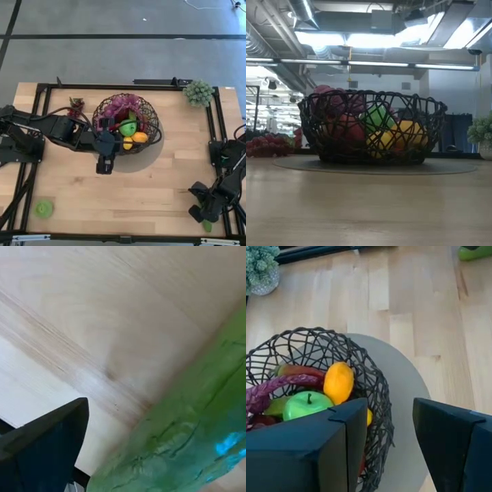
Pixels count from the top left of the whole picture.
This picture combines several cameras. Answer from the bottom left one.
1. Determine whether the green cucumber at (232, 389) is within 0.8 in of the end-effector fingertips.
nope
